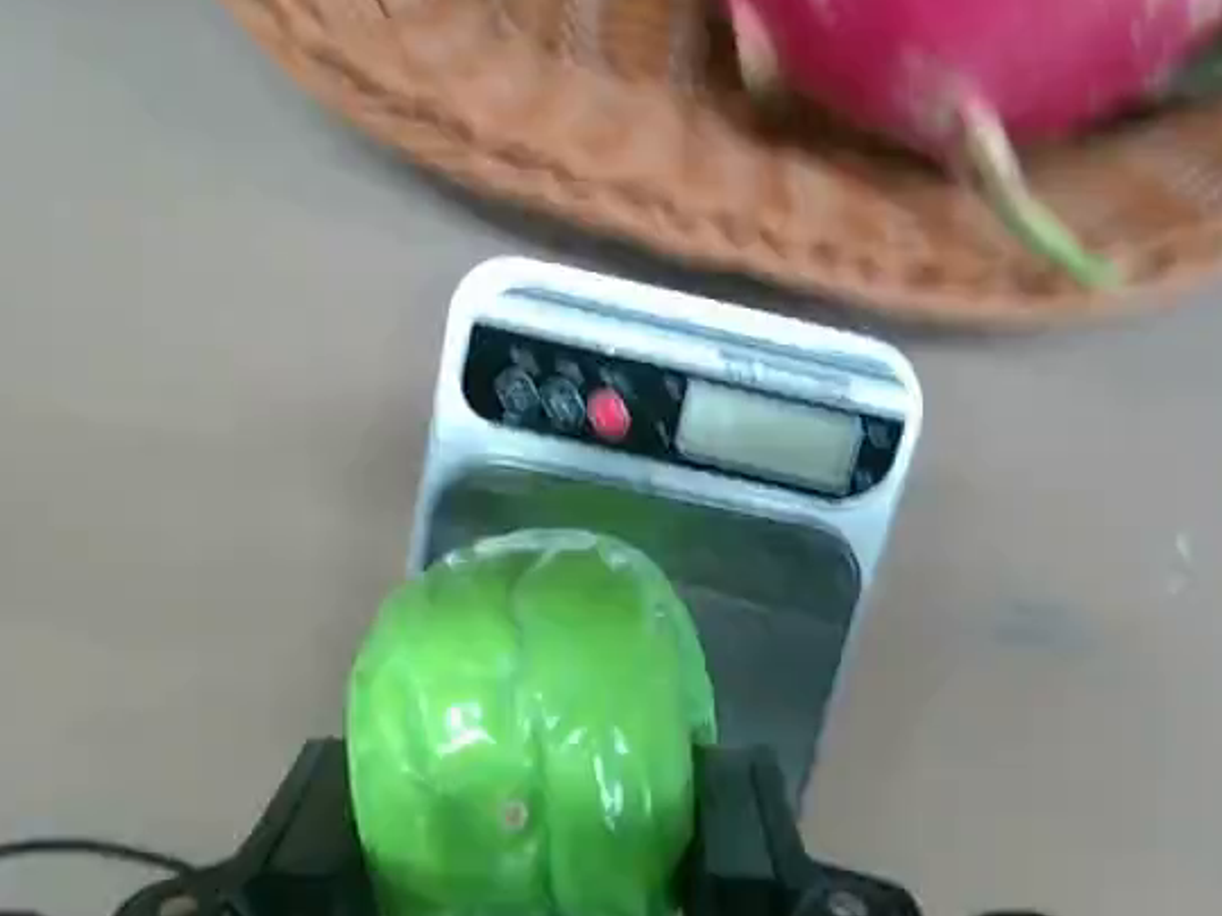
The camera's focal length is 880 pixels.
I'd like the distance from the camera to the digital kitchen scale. Maybe 0.275 m.
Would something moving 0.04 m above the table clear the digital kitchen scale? Yes
